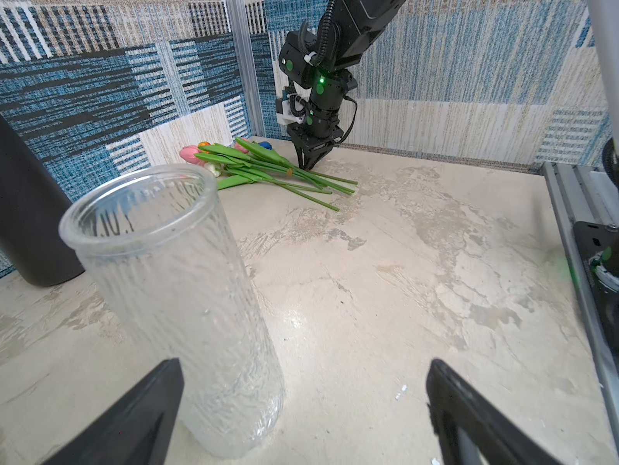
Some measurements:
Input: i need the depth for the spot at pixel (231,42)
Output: About 27.2 inches from the camera.
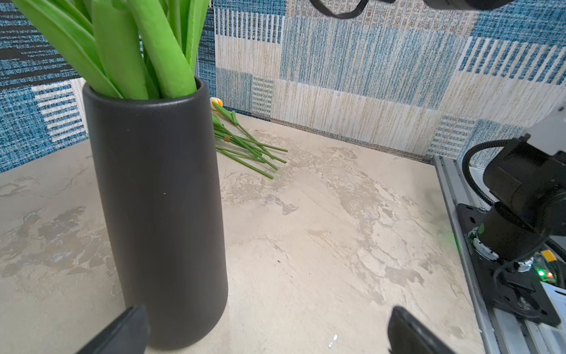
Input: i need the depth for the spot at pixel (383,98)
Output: About 25.0 inches from the camera.
